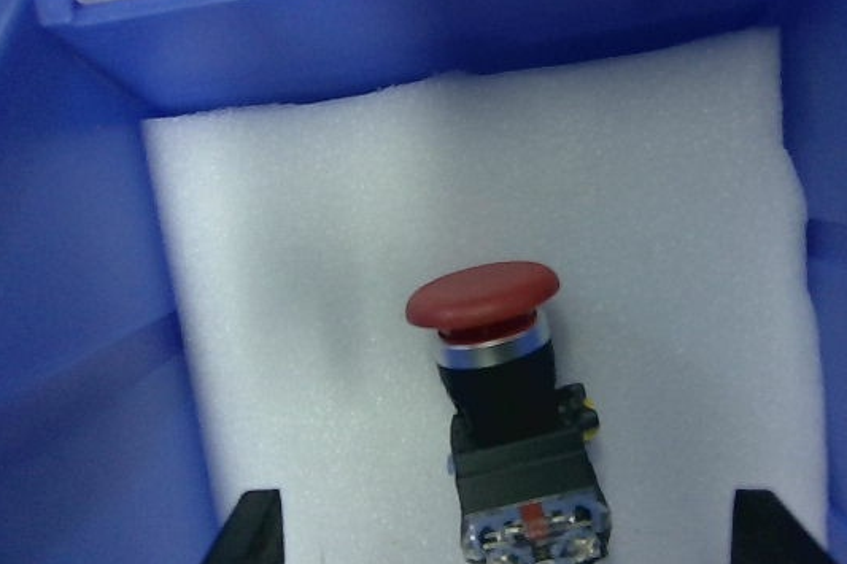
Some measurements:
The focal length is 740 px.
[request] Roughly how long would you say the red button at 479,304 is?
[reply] I'd guess 3.6 cm.
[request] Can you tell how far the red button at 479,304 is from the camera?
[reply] 16.7 cm from the camera.
